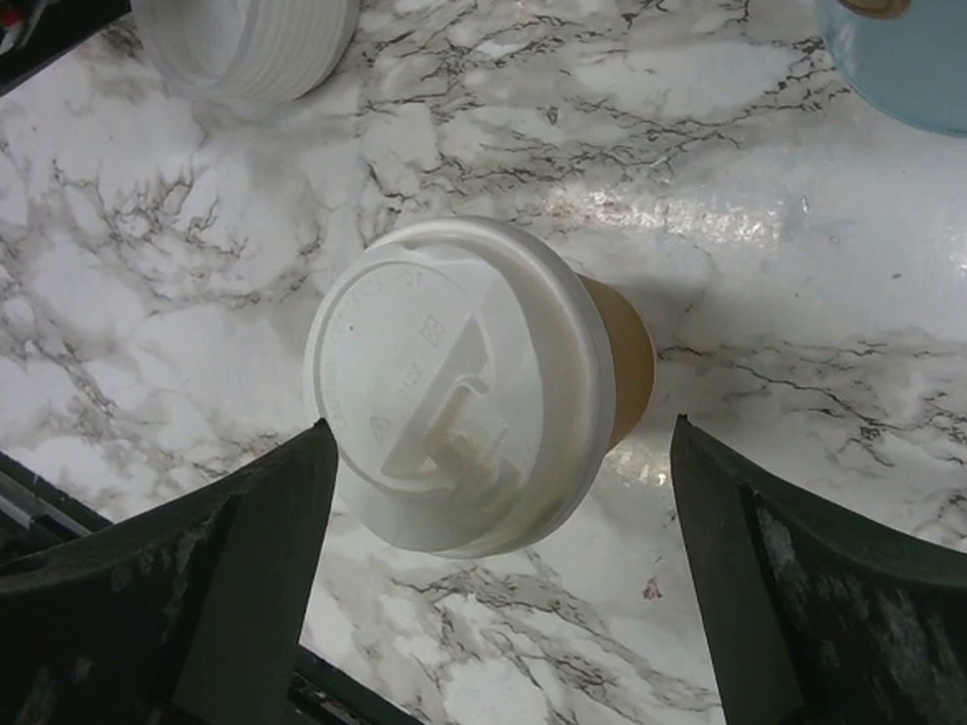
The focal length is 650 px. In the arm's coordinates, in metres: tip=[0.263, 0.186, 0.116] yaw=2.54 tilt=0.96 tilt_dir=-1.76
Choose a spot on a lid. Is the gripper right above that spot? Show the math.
Lid: at (462, 378)
Where the gripper would land: (501, 443)
Error right in the picture ≈ -0.007 m
Error up in the picture ≈ 0.015 m
Picture right, in the arm's axes = (cos(yaw), sin(yaw)) = (cos(2.54), sin(2.54)) = (-0.824, 0.566)
Picture up, in the arm's axes = (-sin(yaw), cos(yaw)) = (-0.566, -0.824)
Move = error right * picture right + error up * picture up = -0.007 * (-0.824, 0.566) + 0.015 * (-0.566, -0.824) = (-0.003, -0.016) m
Target = tip + move = (0.263, 0.186) + (-0.003, -0.016) = (0.260, 0.170) m
Length of the move = sqrt((-0.003)^2 + (-0.016)^2) = 0.016 m
Lined up (within 0.02 m)? 0.016 < 0.02, so yes
